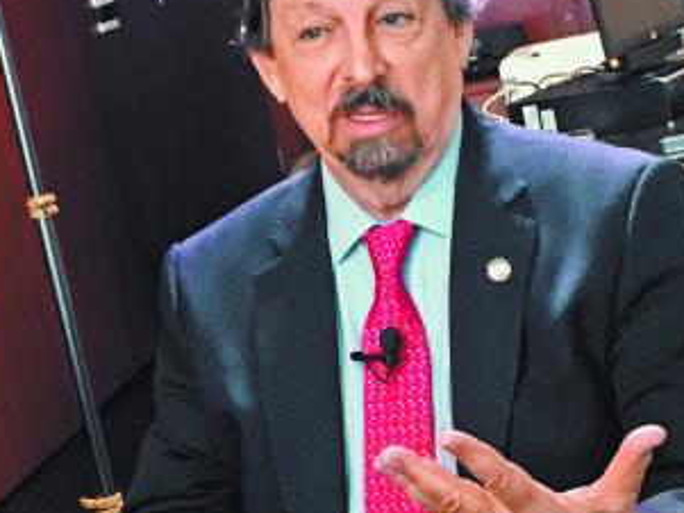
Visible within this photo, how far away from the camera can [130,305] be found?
5.78m

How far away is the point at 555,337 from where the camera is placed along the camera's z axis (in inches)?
68.9

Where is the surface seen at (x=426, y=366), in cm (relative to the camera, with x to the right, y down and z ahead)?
(9, 11, 181)

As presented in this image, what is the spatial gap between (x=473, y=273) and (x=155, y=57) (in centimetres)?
451

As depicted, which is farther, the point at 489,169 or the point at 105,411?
the point at 105,411

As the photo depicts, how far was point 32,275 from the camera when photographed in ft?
16.7

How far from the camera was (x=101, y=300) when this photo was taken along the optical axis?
5.55m

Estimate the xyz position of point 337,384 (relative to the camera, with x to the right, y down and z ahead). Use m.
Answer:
(0.00, 0.13, 1.83)

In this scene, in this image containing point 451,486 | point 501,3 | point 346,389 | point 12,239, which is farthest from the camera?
point 501,3

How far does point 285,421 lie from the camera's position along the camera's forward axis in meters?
1.82

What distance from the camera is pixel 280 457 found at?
182 centimetres

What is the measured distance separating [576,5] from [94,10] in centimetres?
160

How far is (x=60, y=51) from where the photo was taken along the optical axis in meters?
5.46

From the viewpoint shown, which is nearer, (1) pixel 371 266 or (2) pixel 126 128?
(1) pixel 371 266

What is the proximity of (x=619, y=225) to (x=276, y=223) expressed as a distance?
388mm

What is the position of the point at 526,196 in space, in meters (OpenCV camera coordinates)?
(0.19, -0.06, 1.83)

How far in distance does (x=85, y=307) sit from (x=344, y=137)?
3.67 metres

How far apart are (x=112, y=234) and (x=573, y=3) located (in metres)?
1.72

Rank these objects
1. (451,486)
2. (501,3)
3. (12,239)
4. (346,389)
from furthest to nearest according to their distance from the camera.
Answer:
(501,3) → (12,239) → (346,389) → (451,486)

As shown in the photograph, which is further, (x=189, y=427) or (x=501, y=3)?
(x=501, y=3)

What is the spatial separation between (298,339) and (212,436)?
146mm

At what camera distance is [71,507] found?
4695 mm

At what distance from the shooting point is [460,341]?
177 centimetres
